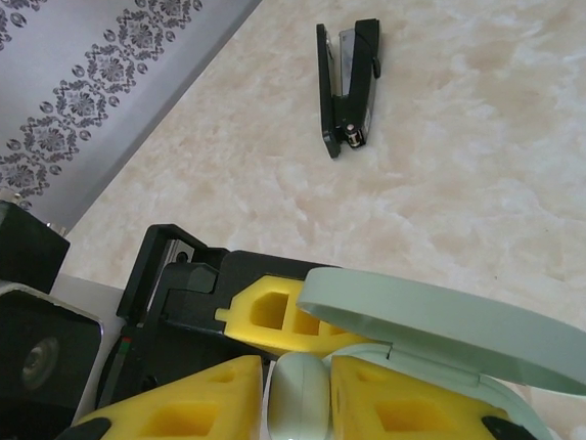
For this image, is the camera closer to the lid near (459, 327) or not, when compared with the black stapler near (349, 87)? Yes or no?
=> Yes.
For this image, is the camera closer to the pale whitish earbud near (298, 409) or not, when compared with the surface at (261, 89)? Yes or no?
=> Yes.
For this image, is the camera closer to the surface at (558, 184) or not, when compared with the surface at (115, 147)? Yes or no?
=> Yes.
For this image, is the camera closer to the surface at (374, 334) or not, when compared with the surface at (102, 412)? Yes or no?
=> No.
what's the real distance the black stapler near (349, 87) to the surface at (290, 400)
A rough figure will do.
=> 323 mm.
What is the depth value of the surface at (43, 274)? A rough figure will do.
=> 90 mm.
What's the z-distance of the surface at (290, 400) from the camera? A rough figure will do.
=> 102 mm.
